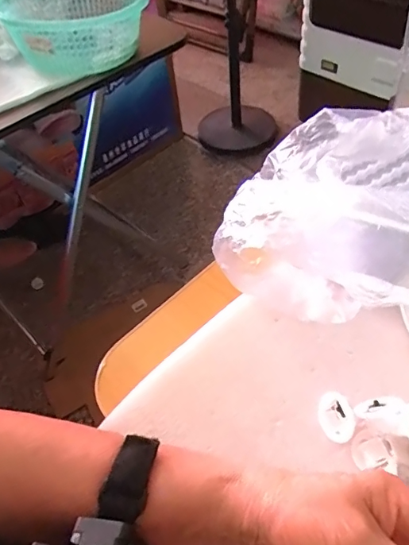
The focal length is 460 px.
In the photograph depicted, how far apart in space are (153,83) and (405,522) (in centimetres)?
147.9

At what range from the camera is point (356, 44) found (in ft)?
4.227

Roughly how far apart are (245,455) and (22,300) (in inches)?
50.50

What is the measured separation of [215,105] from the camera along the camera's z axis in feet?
6.388

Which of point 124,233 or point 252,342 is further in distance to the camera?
point 124,233

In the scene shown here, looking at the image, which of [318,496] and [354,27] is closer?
[318,496]

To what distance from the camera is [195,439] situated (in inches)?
13.00

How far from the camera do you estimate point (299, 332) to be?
376mm

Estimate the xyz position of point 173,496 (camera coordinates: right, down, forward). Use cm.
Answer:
(-1.8, 13.0, 26.4)

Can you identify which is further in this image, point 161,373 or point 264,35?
point 264,35

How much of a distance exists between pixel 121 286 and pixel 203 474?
120.2 cm

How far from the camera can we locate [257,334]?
1.221ft

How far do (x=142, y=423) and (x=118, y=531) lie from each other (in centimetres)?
9.3

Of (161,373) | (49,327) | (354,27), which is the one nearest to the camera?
(161,373)

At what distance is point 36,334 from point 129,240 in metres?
0.433

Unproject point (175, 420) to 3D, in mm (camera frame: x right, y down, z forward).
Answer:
(-22, 110, 339)

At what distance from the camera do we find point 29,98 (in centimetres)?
71.9

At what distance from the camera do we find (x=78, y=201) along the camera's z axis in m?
0.959

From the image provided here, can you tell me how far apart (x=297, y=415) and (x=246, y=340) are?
7.0cm

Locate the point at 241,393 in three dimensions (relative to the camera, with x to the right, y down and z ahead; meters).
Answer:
(0.028, 0.092, 0.348)

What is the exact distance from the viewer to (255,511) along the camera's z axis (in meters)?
0.251

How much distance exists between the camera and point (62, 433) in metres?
0.290

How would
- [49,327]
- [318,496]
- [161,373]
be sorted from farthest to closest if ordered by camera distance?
[49,327] > [161,373] > [318,496]
